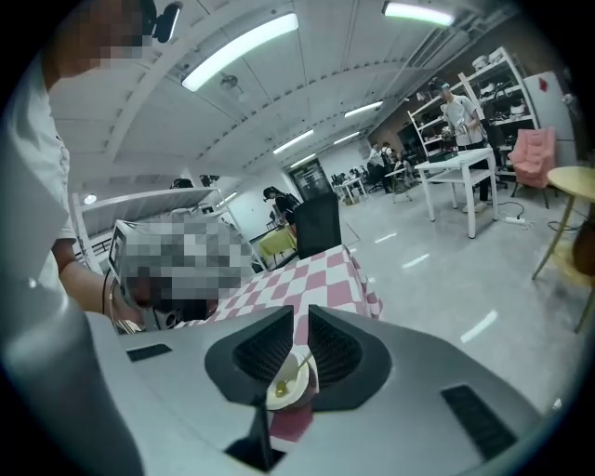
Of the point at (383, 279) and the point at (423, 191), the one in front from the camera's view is the point at (383, 279).
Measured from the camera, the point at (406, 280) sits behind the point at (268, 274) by forty centimetres.
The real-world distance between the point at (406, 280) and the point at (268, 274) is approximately one hundred twenty-three centimetres.
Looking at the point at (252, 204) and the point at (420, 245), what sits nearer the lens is the point at (420, 245).
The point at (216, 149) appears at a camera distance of two hundred fifty centimetres.
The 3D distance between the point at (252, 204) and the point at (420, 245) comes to four hundred fifty-eight centimetres.
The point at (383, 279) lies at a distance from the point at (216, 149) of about three hundred seventy-two centimetres.
